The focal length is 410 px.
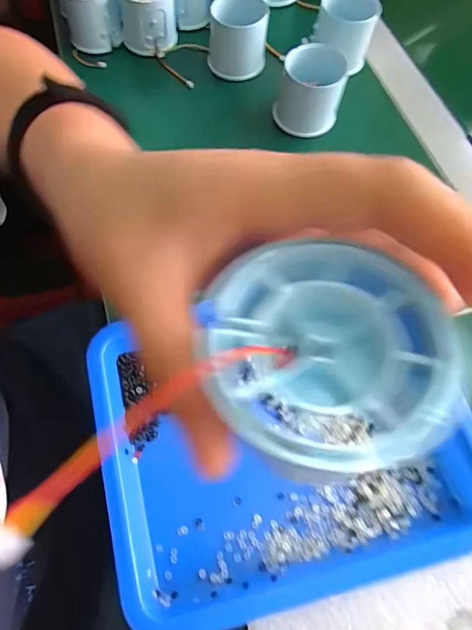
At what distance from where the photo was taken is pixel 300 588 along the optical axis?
229mm

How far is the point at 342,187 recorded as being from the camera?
0.332 ft

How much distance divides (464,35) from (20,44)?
0.613 meters

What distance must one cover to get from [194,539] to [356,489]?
101mm

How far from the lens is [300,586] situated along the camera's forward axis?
230mm

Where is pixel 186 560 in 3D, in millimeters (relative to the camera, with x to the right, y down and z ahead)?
(-31, 140, 245)

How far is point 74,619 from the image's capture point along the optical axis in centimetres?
35.1

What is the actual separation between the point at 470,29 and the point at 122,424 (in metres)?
0.679

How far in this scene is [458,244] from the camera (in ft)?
0.303

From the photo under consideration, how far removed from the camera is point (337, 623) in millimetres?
226

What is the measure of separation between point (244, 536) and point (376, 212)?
8.53 inches

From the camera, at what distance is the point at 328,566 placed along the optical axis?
0.240 metres

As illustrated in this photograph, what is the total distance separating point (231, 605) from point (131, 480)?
84 millimetres

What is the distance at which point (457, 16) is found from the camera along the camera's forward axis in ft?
1.822

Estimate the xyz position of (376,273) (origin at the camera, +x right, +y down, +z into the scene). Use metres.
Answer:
(0.032, -0.011, 0.102)

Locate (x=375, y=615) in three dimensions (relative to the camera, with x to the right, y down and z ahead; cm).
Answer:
(6.7, 15.0, 22.7)

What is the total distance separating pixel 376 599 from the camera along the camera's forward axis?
0.230m

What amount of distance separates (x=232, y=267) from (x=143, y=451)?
197 millimetres
